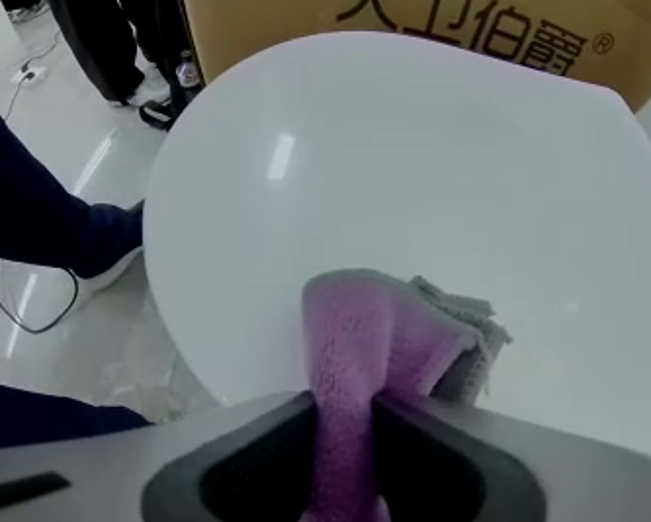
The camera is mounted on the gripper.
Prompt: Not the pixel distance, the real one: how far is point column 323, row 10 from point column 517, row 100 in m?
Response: 0.269 m.

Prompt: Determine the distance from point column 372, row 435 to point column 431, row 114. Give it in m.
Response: 0.229 m.

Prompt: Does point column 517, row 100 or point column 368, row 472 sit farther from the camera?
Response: Point column 517, row 100.

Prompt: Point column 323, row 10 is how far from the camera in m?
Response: 0.313 m.

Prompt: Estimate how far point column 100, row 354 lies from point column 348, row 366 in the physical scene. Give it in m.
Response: 0.622 m.

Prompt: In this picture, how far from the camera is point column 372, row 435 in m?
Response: 0.096 m.

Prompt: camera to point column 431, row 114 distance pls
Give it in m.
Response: 0.216 m.

